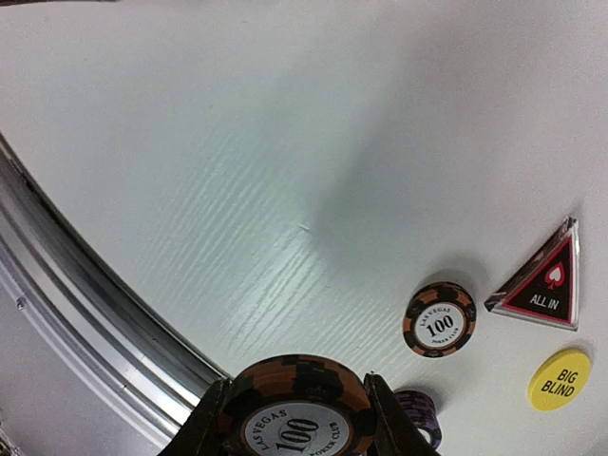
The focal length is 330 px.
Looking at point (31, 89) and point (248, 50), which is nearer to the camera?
point (248, 50)

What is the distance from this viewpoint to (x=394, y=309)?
168 mm

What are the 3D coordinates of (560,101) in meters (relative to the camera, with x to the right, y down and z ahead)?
(0.141, -0.068, 0.126)

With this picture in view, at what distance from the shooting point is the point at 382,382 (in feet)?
0.281

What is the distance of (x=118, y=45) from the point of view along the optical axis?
165mm

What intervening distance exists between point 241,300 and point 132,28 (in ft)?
0.601

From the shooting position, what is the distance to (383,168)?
0.154 m

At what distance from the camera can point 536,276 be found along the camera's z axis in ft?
0.466

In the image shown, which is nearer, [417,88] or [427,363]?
[417,88]

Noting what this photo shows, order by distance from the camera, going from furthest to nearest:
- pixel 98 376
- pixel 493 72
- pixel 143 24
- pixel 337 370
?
pixel 98 376 > pixel 143 24 > pixel 493 72 > pixel 337 370

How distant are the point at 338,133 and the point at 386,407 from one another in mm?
123

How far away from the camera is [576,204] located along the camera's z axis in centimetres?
13.5

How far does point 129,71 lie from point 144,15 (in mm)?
38

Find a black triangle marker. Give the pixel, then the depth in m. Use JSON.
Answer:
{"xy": [541, 285], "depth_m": 0.142}

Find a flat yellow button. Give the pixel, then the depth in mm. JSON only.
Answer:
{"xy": [559, 378], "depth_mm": 151}

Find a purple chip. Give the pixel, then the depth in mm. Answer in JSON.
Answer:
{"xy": [420, 407], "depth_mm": 163}

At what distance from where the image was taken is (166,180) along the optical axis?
0.581 feet

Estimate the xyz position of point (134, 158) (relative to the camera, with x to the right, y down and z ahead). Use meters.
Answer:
(-0.099, -0.043, 0.178)

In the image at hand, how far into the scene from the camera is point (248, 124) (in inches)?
6.36

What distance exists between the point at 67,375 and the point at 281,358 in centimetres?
26.8
